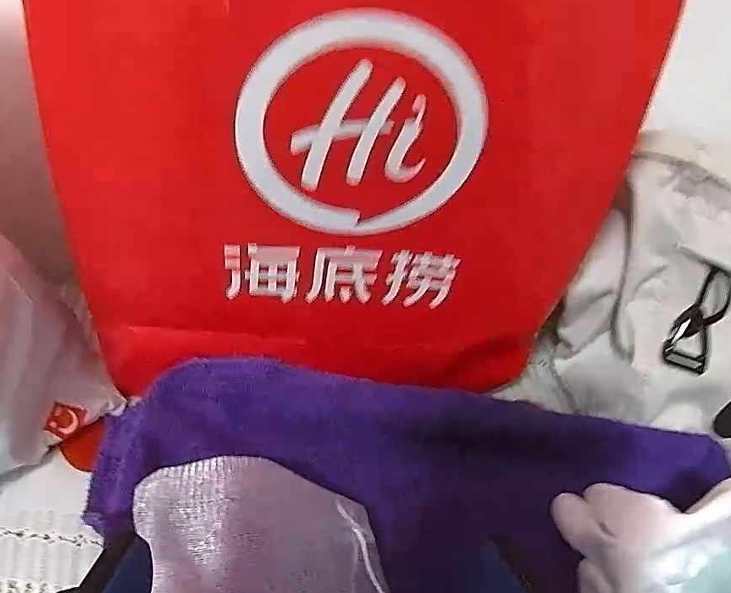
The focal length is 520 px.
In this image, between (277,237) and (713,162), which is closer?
(277,237)

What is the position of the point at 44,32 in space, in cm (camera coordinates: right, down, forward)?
(-9.8, -9.3, 13.0)

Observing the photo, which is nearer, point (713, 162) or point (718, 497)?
point (718, 497)

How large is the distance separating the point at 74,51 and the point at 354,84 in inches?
3.61

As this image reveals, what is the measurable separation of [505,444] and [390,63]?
0.189m

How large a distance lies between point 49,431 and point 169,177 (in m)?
0.145

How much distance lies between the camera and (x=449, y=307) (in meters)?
0.236

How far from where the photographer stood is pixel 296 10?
0.143 metres

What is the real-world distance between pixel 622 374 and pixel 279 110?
0.765 ft

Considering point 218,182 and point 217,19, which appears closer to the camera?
point 217,19

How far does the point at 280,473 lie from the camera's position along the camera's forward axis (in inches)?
8.07

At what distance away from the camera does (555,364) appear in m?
0.324

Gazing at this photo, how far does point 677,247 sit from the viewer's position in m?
0.256

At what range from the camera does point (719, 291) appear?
253 millimetres

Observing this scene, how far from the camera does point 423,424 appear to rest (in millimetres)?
246

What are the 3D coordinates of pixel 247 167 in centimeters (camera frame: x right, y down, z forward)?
(-4.0, -4.7, 17.8)

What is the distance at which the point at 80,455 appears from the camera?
8.76 inches
